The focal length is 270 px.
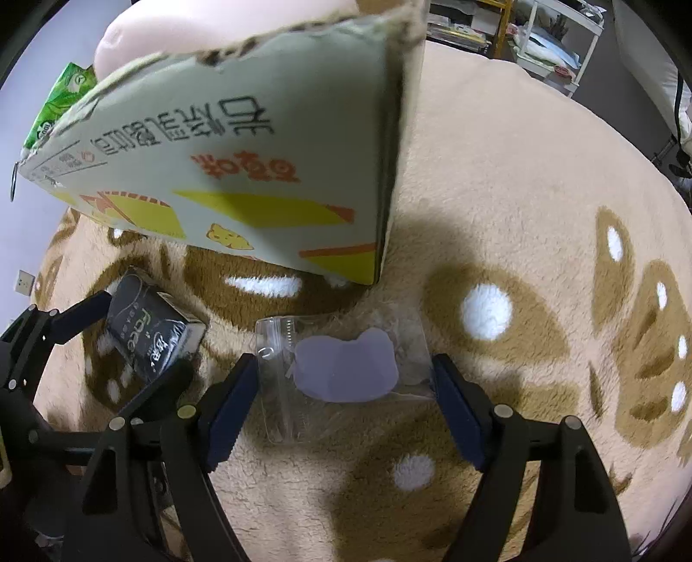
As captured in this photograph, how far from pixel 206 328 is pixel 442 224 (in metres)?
0.135

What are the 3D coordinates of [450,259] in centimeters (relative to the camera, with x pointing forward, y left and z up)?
(12.3, -5.1, 1.4)

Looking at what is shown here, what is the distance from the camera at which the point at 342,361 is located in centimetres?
10.6

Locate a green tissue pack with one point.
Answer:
[60,100]

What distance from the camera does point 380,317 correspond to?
0.119 meters

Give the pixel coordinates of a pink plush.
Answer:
(207, 30)

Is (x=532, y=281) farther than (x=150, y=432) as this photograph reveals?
Yes

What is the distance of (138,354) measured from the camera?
0.350ft

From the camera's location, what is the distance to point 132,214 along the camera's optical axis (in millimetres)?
99

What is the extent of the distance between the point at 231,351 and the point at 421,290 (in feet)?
0.319

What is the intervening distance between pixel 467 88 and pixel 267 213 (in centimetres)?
21.7

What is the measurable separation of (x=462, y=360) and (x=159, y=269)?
0.179 meters

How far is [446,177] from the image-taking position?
0.137 meters

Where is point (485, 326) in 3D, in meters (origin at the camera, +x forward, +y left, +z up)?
(0.113, -0.066, -0.019)

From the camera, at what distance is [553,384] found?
101 mm

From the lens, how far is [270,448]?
0.356 ft

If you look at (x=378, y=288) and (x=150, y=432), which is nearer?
(x=150, y=432)

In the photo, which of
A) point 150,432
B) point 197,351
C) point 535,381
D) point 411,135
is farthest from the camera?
point 411,135

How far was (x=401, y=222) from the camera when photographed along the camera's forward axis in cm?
13.1
